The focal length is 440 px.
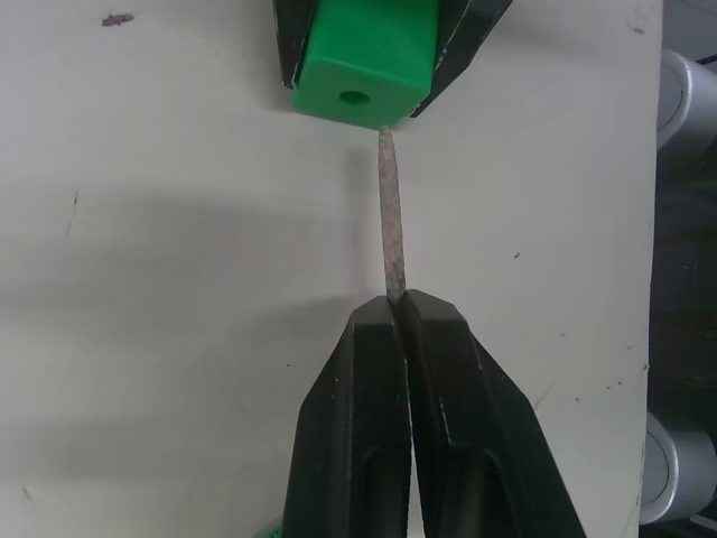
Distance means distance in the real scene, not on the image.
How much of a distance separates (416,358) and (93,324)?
7.4cm

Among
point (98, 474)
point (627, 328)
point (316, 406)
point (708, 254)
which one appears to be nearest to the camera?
point (316, 406)

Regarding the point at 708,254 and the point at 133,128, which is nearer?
the point at 133,128

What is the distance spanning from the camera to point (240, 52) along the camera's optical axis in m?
0.111

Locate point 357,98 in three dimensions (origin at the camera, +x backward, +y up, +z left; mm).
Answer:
(-105, 40, 0)

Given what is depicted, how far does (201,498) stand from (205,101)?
0.095m

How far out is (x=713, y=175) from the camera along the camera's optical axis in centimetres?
26.4

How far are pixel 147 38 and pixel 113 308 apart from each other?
6.5 cm

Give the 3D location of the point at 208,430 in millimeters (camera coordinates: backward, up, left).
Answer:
(-105, -39, 35)

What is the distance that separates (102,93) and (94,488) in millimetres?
91

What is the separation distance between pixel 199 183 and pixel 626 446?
0.472ft

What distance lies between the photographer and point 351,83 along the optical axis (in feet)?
0.318

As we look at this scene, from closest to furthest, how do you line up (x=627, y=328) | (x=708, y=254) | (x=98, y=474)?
1. (x=98, y=474)
2. (x=627, y=328)
3. (x=708, y=254)

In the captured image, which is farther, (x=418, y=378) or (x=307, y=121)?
(x=307, y=121)

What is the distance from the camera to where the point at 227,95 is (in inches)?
4.32

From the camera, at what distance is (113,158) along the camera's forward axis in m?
0.102

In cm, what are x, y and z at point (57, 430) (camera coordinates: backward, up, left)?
(-9.7, -3.6, 6.7)

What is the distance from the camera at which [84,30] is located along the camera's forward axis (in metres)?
0.103

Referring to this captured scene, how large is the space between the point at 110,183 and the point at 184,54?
0.037m

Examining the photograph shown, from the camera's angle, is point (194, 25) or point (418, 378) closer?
point (418, 378)

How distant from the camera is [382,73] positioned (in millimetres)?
93

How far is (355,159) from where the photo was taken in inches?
4.61

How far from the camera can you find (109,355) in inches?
3.92
